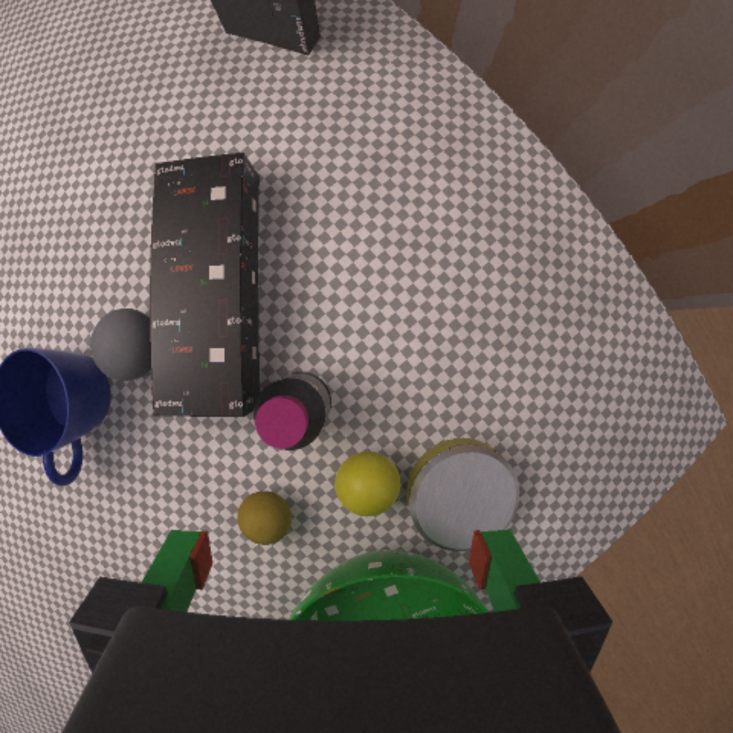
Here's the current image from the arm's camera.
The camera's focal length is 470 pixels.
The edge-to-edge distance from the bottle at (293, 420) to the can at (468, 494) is 7.8 centimeters.
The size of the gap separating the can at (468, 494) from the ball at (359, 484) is 0.8 centimeters.
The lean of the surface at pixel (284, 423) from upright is 90 degrees.
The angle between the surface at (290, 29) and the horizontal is 90 degrees.
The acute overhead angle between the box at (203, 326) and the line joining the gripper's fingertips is 89 degrees.
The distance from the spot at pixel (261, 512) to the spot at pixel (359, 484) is 7.7 centimeters.
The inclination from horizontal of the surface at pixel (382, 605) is 0 degrees.
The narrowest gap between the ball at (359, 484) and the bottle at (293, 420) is 3.0 centimeters.
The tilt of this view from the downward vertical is 4 degrees.
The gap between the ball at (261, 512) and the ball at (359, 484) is 4.0 centimeters.
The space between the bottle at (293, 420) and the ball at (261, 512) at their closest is 4.9 centimeters.
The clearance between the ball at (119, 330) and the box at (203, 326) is 0.6 centimeters.
